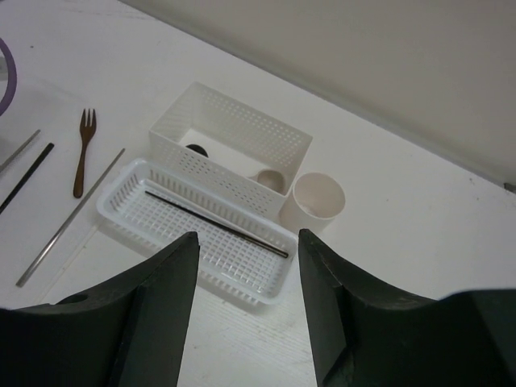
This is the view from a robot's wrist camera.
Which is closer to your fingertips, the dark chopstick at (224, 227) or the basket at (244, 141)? the dark chopstick
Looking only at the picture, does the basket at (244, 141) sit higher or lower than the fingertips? higher
